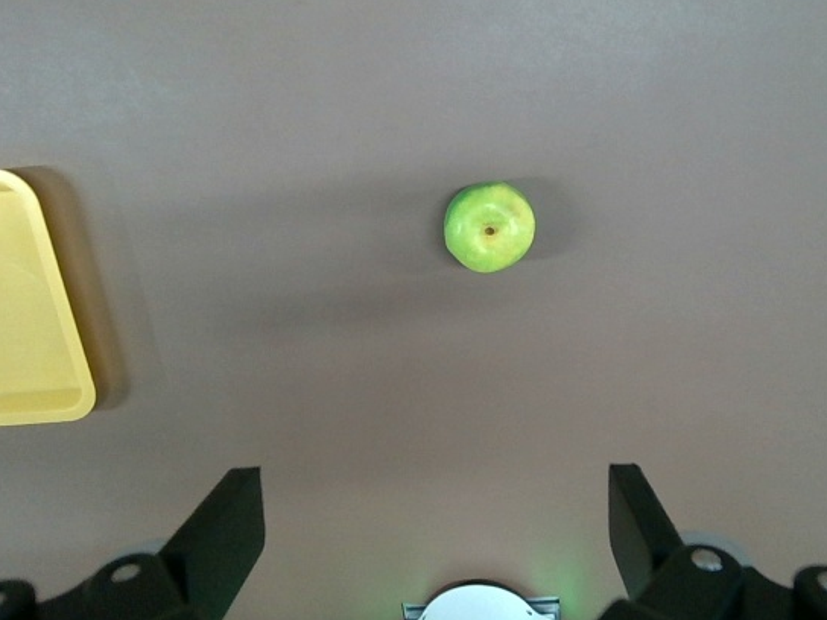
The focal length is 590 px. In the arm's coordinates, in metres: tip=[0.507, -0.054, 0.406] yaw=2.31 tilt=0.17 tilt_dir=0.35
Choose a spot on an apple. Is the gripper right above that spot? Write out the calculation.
Apple: at (490, 221)
Where the gripper would land: (484, 221)
Error right in the picture ≈ 0.005 m
Error up in the picture ≈ 0.001 m
Picture right, in the arm's axes = (cos(yaw), sin(yaw)) = (cos(2.31), sin(2.31)) = (-0.674, 0.739)
Picture up, in the arm's axes = (-sin(yaw), cos(yaw)) = (-0.739, -0.674)
Move = error right * picture right + error up * picture up = 0.005 * (-0.674, 0.739) + 0.001 * (-0.739, -0.674) = (-0.004, 0.003) m
New position = tip + move = (0.507, -0.054) + (-0.004, 0.003) = (0.503, -0.051) m
Distance to move = sqrt((-0.004)^2 + 0.003^2) = 0.005 m
Lined up (within 0.02 m)? 0.005 < 0.02, so yes
